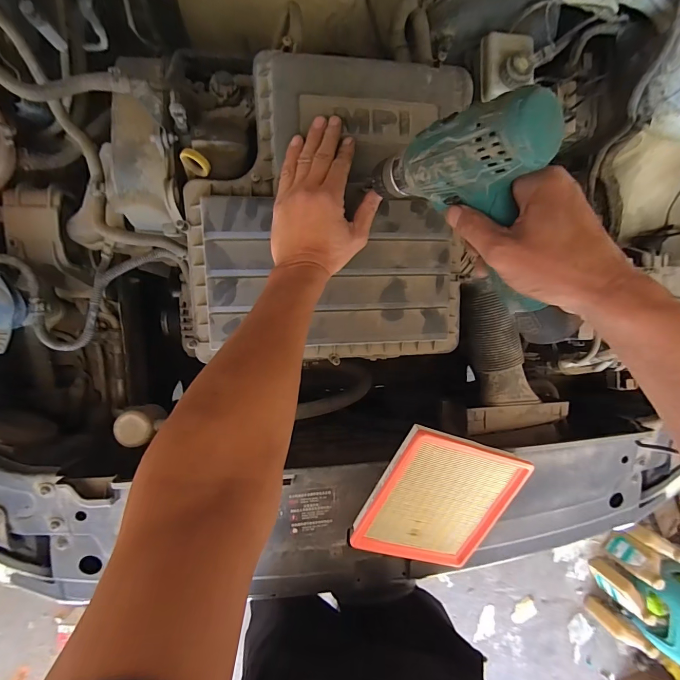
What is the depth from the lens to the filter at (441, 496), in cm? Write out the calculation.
Edges: (349, 543), (532, 465)
Physical size parallel to the image plane: about 28.0 cm
Apparent size = sqrt((532 - 349)^2 + (543 - 465)^2) = 199 px
Focal length: about 360 px
Depth = focal length * physical size / apparent size = 360 * 28.0 / 199 = 50.7 cm
